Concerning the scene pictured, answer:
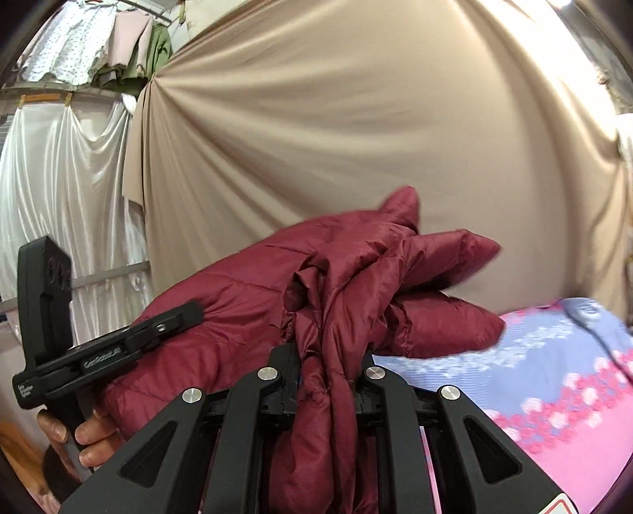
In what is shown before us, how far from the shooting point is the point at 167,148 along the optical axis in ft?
1.804

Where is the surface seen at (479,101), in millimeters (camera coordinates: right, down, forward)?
(320, -308, 318)

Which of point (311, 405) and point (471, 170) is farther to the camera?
point (471, 170)

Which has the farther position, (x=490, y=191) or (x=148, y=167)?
(x=148, y=167)

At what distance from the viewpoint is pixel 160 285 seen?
793 mm

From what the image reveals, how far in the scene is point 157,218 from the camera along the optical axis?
0.658 meters

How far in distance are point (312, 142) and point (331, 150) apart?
4.2cm

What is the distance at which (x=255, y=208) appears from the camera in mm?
568

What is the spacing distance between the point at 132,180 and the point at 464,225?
0.887 meters

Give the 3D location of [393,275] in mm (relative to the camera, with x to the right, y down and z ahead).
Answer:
(36, 8, 110)

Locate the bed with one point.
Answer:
(554, 395)

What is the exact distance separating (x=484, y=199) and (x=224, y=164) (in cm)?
58.7

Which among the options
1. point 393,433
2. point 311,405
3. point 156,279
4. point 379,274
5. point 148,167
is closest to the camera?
point 393,433

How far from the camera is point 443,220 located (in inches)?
17.16

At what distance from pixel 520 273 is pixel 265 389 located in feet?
2.010

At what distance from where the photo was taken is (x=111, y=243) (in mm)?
616

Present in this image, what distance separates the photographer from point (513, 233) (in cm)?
39.2

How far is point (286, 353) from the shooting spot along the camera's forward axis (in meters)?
0.089
